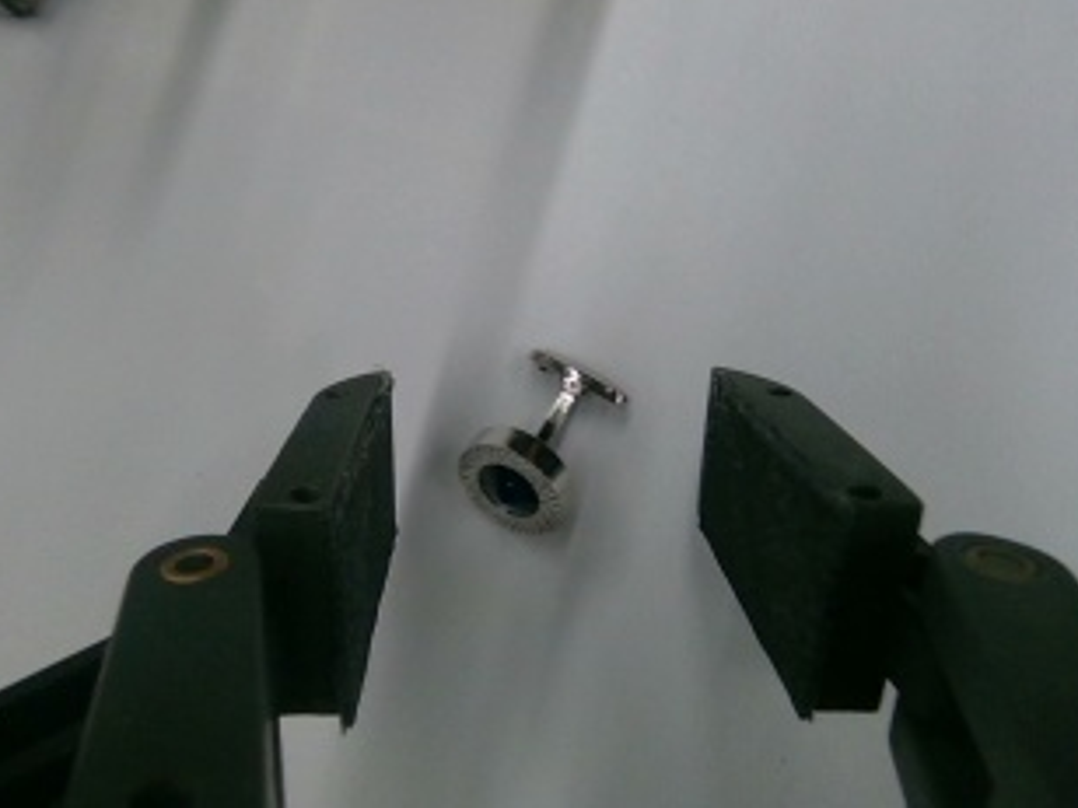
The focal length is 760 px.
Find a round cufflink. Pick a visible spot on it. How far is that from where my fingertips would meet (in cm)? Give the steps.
Where the fingertips would meet: pixel (537, 438), depth: about 11.4 cm
Round cufflink: pixel (516, 477), depth: about 12.5 cm
Forward = object depth - fingertip depth = 12.5 - 11.4 = 1.1 cm
Right of the fingertips: about -0.3 cm
Down from the fingertips: about 0.7 cm
Total distance = sqrt(forward^2 + right^2 + down^2) = sqrt(1.1^2 + (-0.3)^2 + 0.7^2) = 1.3 cm
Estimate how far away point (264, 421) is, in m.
0.131
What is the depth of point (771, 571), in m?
0.081
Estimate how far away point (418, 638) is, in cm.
12.5
